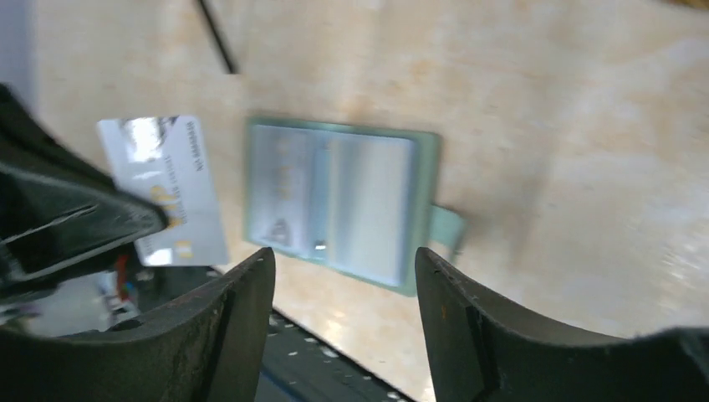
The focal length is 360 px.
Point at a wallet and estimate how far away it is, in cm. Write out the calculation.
Location: (343, 213)
Edges: (346, 274), (360, 126)
Size in the image = √((360 − 346)² + (274 − 126)²) = 149 px
Physical size ≈ 10.5 cm
Distance from the camera = focal length × physical size ÷ size in the image = 360 × 10.5 ÷ 149 = 25.4 cm
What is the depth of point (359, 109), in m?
0.239
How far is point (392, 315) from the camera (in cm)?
24.8
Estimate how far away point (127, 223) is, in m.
0.193
